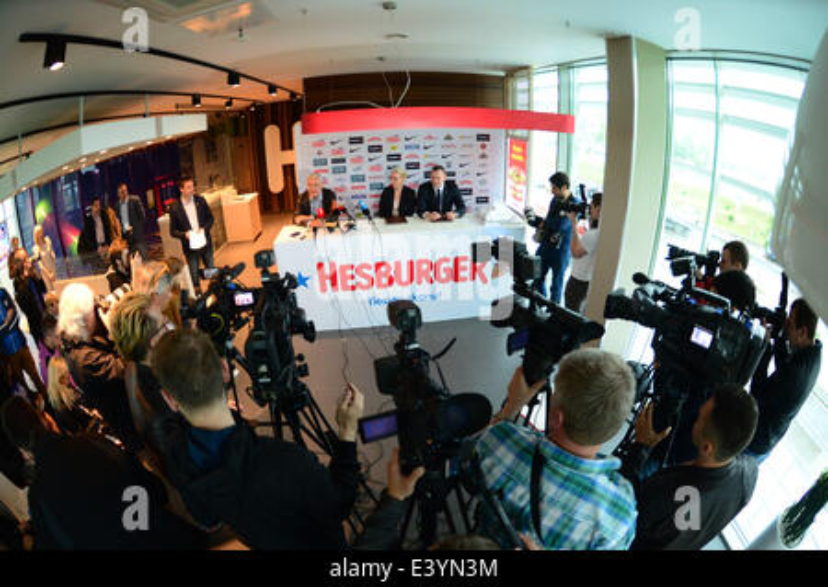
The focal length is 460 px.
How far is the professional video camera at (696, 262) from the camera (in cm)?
262.4
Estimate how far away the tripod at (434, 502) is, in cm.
148.1
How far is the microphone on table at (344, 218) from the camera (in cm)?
518.4
